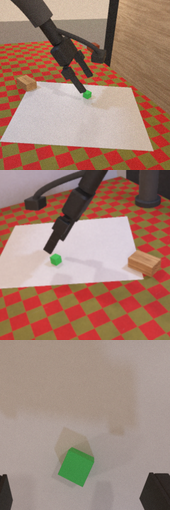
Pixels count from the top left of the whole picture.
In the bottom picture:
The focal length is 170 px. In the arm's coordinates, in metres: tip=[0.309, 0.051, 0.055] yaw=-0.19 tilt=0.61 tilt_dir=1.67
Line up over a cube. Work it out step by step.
Cube: pixel (76, 466)
Where the gripper would land if it went straight down: (81, 471)
Offset right in the image ≈ -0.004 m
Offset up in the image ≈ 0.003 m
Image right, in the arm's axes = (cos(yaw), sin(yaw)) = (cos(-0.19), sin(-0.19)) = (0.982, -0.189)
Image up, in the arm's axes = (-sin(yaw), cos(yaw)) = (0.189, 0.982)
Move = offset right * image right + offset up * image up = -0.004 * (0.982, -0.189) + 0.003 * (0.189, 0.982) = (-0.003, 0.004) m
New position = tip + move = (0.309, 0.051) + (-0.003, 0.004) = (0.306, 0.055) m
Length of the move = sqrt((-0.003)^2 + 0.004^2) = 0.005 m
Lined up to begin with (within 0.02 m)? 0.005 < 0.02, so yes
